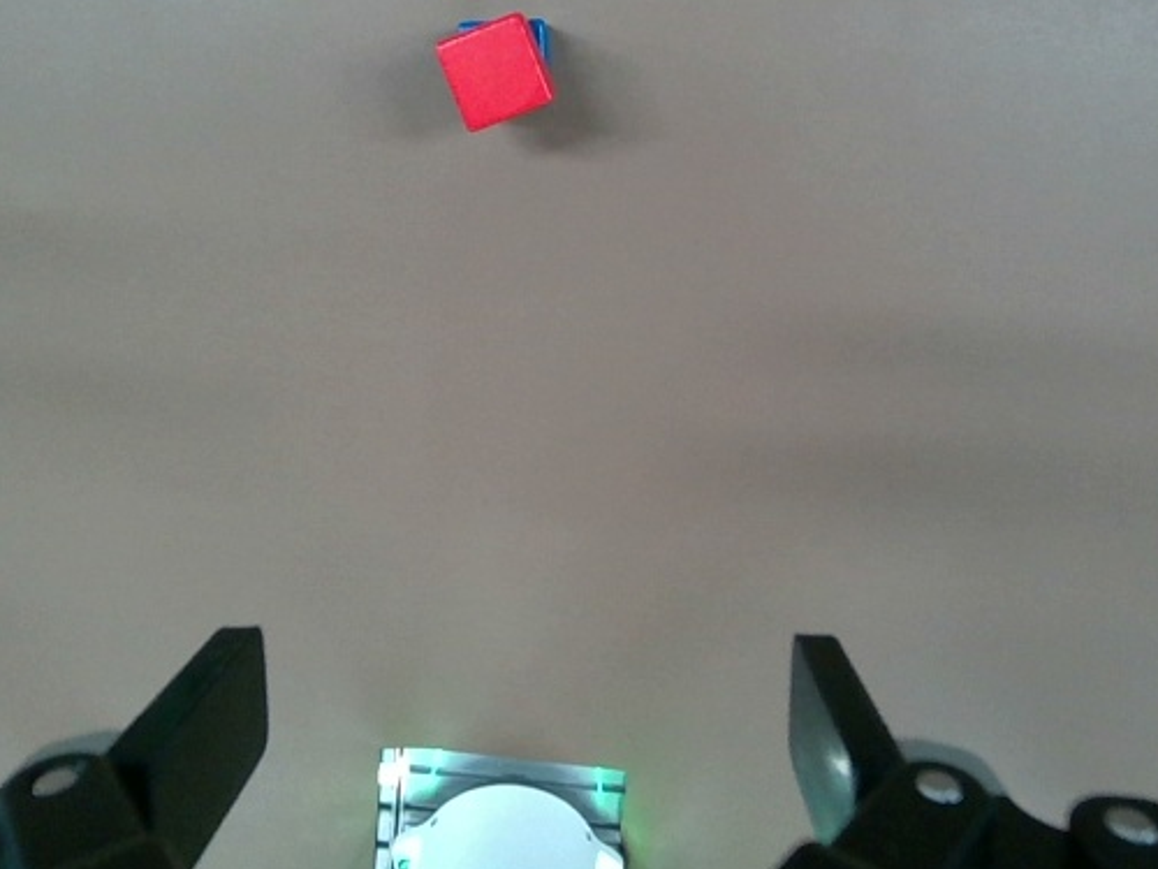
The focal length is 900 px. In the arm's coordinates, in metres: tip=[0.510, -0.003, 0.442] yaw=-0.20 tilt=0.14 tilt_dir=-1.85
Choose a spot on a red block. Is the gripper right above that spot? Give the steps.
Red block: pixel (494, 75)
Going straight down, the gripper lands at: (580, 251)
Error right in the picture ≈ -0.042 m
Error up in the picture ≈ 0.112 m
Picture right, in the arm's axes = (cos(yaw), sin(yaw)) = (cos(-0.20), sin(-0.20)) = (0.980, -0.199)
Picture up, in the arm's axes = (-sin(yaw), cos(yaw)) = (0.199, 0.980)
Move = error right · picture right + error up · picture up = -0.042 · (0.980, -0.199) + 0.112 · (0.199, 0.980) = (-0.019, 0.118) m
New position = tip + move = (0.510, -0.003) + (-0.019, 0.118) = (0.491, 0.115) m
Distance to move = √((-0.019)² + 0.118²) = 0.120 m
Lined up (within 0.02 m)? 0.120 ≥ 0.02, so no
